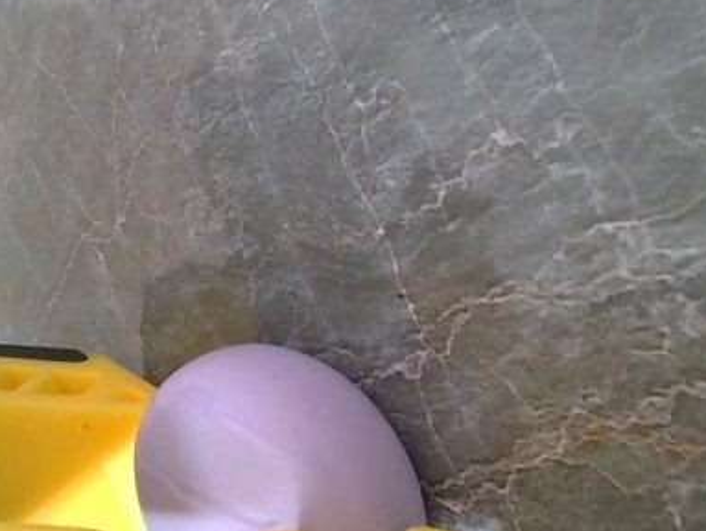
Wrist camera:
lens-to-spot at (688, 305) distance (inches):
3
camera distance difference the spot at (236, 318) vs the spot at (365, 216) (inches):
1
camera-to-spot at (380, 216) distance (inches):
4
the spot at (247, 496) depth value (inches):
4
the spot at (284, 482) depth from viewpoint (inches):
4
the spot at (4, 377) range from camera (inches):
5
